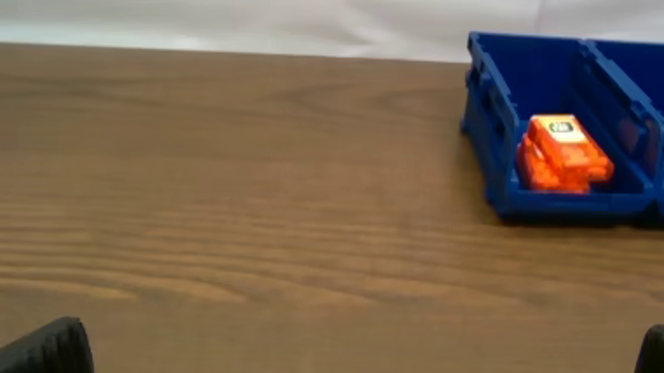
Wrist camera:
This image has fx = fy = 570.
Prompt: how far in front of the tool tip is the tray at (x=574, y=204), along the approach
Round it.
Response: 25 centimetres or so.

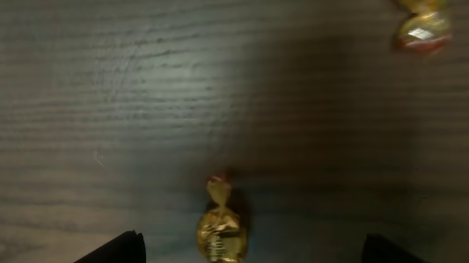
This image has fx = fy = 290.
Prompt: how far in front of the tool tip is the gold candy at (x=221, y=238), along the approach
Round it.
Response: 1 centimetre or so.

